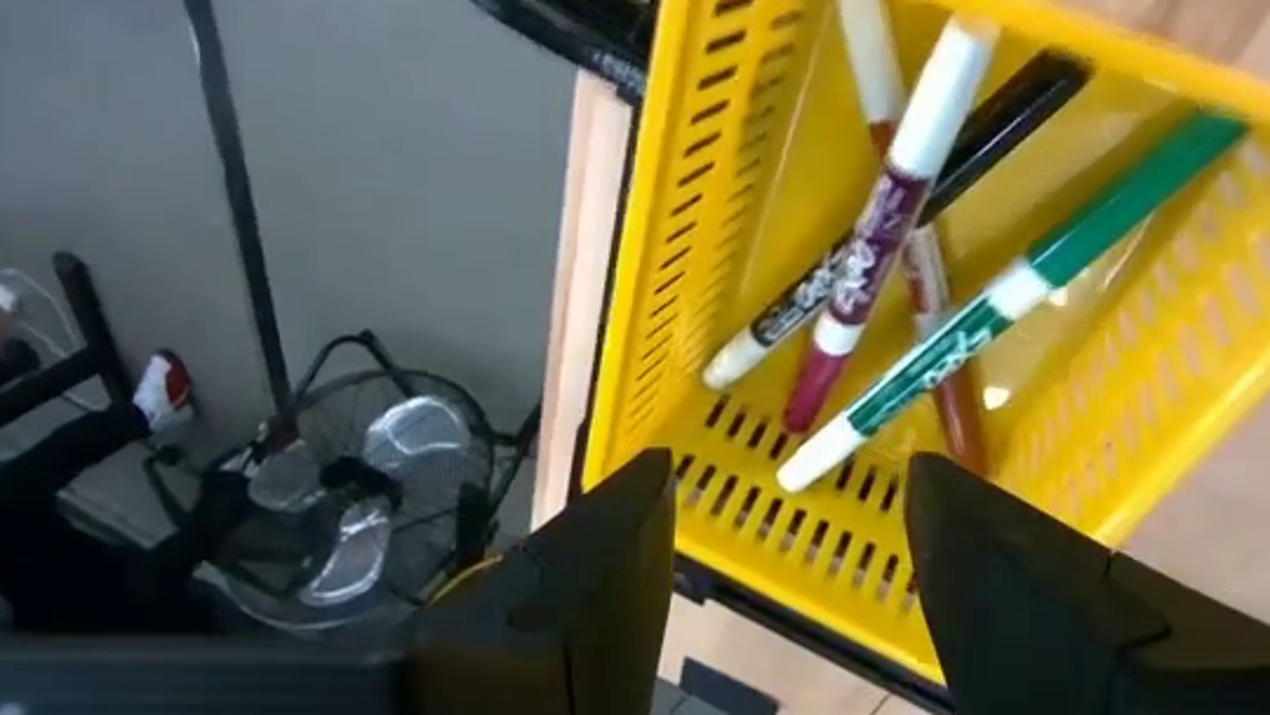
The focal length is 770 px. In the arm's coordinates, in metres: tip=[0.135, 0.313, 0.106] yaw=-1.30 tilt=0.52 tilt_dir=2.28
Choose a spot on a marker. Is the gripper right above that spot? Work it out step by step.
Marker: at (956, 67)
Where the gripper would land: (966, 241)
Error right in the picture ≈ 0.000 m
Error up in the picture ≈ 0.048 m
Picture right, in the arm's axes = (cos(yaw), sin(yaw)) = (cos(-1.30), sin(-1.30)) = (0.267, -0.964)
Picture up, in the arm's axes = (-sin(yaw), cos(yaw)) = (0.964, 0.267)
Move = error right × picture right + error up × picture up = 0.000 × (0.267, -0.964) + 0.048 × (0.964, 0.267) = (0.046, 0.013) m
New position = tip + move = (0.135, 0.313) + (0.046, 0.013) = (0.181, 0.326) m
Length of the move = √(0.046² + 0.013²) = 0.048 m
Lined up (within 0.02 m)? 0.048 ≥ 0.02, so no
